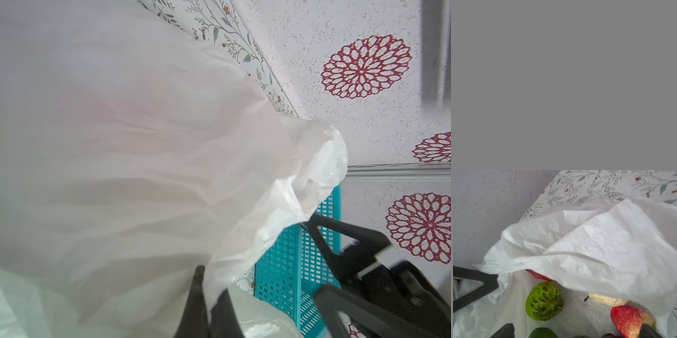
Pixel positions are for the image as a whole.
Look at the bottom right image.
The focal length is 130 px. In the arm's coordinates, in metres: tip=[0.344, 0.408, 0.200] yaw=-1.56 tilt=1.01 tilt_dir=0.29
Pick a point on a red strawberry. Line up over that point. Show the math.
Red strawberry: at (627, 323)
Spot straight below the gripper: (612, 330)
Error right in the image: about 0.029 m
Error up in the image: about 0.009 m
Image right, in the arm's axes = (cos(yaw), sin(yaw)) = (cos(-1.56), sin(-1.56)) = (0.011, -1.000)
Image up, in the arm's axes = (-sin(yaw), cos(yaw)) = (1.000, 0.011)
Move = error right * image right + error up * image up = 0.029 * (0.011, -1.000) + 0.009 * (1.000, 0.011) = (0.009, -0.029) m
Target = tip + move = (0.344, 0.408) + (0.009, -0.029) = (0.353, 0.379) m
Length of the move = sqrt(0.009^2 + (-0.029)^2) = 0.030 m
Lined up to begin with (within 0.02 m)? 0.030 >= 0.02, so no
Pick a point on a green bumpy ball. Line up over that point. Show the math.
Green bumpy ball: at (544, 300)
Spot straight below the gripper: (612, 330)
Error right in the image: about -0.110 m
Error up in the image: about 0.047 m
Image right, in the arm's axes = (cos(yaw), sin(yaw)) = (cos(-1.56), sin(-1.56)) = (0.011, -1.000)
Image up, in the arm's axes = (-sin(yaw), cos(yaw)) = (1.000, 0.011)
Move = error right * image right + error up * image up = -0.110 * (0.011, -1.000) + 0.047 * (1.000, 0.011) = (0.046, 0.111) m
Target = tip + move = (0.344, 0.408) + (0.046, 0.111) = (0.390, 0.519) m
Length of the move = sqrt(0.046^2 + 0.111^2) = 0.120 m
Lined up to begin with (within 0.02 m)? 0.120 >= 0.02, so no
